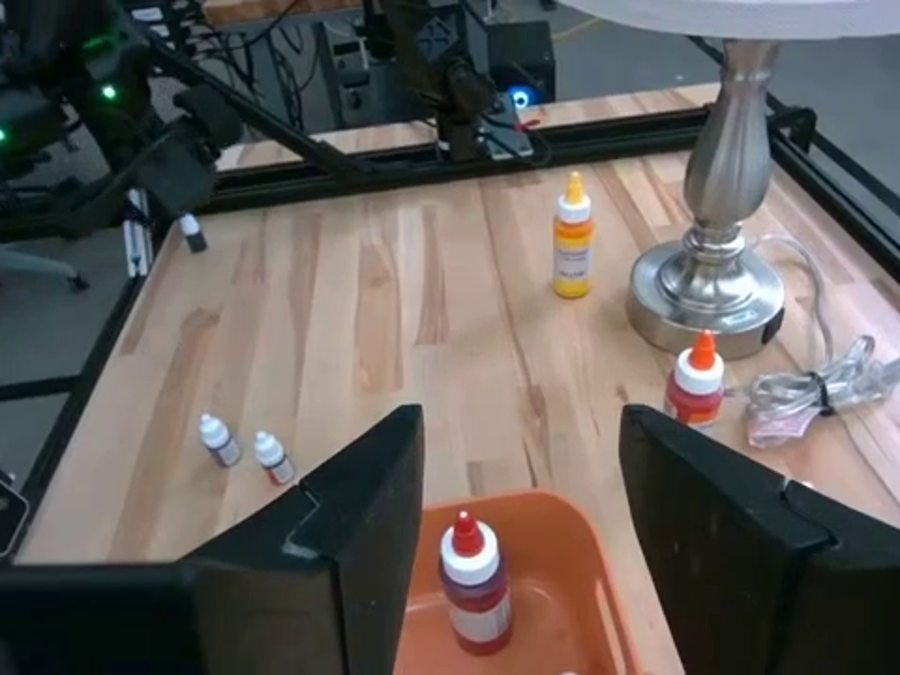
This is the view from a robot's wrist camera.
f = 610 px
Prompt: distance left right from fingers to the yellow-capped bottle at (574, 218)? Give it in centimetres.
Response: 7 centimetres right, more or less.

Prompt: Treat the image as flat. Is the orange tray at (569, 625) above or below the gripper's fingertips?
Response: In the image, the orange tray at (569, 625) is below the gripper's fingertips.

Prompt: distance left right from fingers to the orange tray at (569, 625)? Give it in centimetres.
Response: 4 centimetres right, more or less.

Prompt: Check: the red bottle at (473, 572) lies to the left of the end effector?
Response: yep

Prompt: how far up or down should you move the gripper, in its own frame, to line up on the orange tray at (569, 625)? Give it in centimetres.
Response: Move 22 centimetres down.

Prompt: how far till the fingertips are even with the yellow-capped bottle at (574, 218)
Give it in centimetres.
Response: Approx. 42 centimetres.

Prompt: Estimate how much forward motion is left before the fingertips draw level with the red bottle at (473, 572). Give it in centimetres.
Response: Looks like 13 centimetres.

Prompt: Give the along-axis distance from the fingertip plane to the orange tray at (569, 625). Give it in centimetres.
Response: 17 centimetres or so.

